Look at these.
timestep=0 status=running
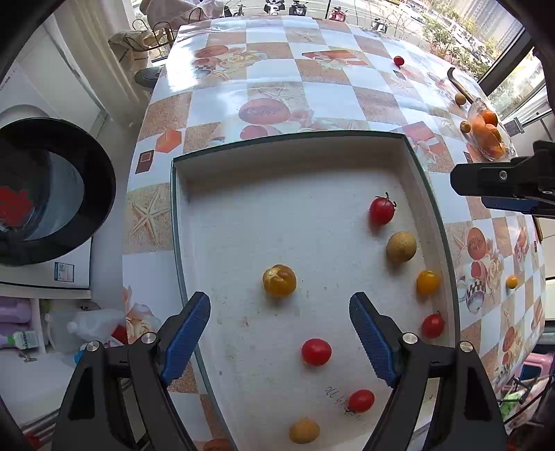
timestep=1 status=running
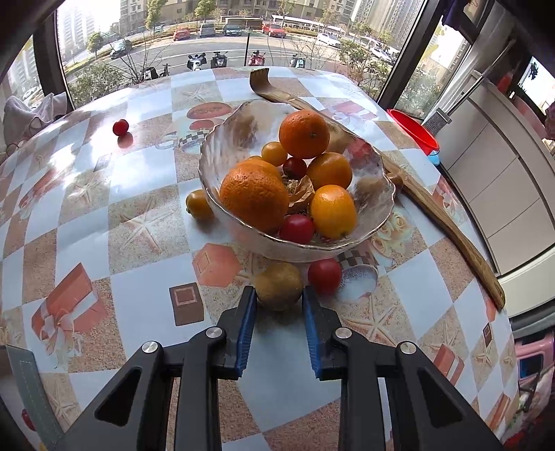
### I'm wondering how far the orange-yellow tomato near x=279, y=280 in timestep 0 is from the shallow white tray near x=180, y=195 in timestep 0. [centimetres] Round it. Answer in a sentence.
The segment joining the shallow white tray near x=180, y=195 in timestep 0 and the orange-yellow tomato near x=279, y=280 in timestep 0 has a length of 10 cm.

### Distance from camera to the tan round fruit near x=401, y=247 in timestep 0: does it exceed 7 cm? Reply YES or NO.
YES.

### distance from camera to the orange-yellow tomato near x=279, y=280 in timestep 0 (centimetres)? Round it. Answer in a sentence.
Looking through the camera, the orange-yellow tomato near x=279, y=280 in timestep 0 is about 14 cm away.

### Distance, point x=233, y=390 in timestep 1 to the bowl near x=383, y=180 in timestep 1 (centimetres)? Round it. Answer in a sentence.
In the real scene, point x=233, y=390 in timestep 1 and the bowl near x=383, y=180 in timestep 1 are separated by 17 cm, point to point.

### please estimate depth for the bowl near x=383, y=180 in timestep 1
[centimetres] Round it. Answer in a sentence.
The bowl near x=383, y=180 in timestep 1 sits 14 cm from the camera.

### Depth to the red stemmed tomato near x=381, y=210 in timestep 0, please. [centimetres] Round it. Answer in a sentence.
The camera is separated from the red stemmed tomato near x=381, y=210 in timestep 0 by 16 cm.

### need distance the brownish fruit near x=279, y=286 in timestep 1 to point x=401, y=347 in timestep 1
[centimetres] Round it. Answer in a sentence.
The distance separating the brownish fruit near x=279, y=286 in timestep 1 and point x=401, y=347 in timestep 1 is roughly 7 cm.

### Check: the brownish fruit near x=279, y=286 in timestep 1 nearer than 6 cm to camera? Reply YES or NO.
NO.

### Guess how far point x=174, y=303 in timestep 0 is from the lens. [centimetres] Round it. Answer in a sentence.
Along the camera's viewing axis, point x=174, y=303 in timestep 0 is 15 cm out.

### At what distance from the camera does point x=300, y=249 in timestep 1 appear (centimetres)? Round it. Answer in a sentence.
Measured from the camera, point x=300, y=249 in timestep 1 is 10 cm away.

